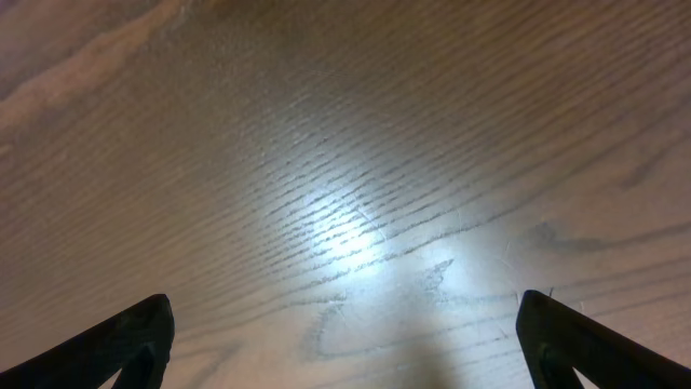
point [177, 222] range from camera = 20.9 cm
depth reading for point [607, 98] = 16.7 cm
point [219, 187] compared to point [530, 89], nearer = point [530, 89]
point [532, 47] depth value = 15.9 cm
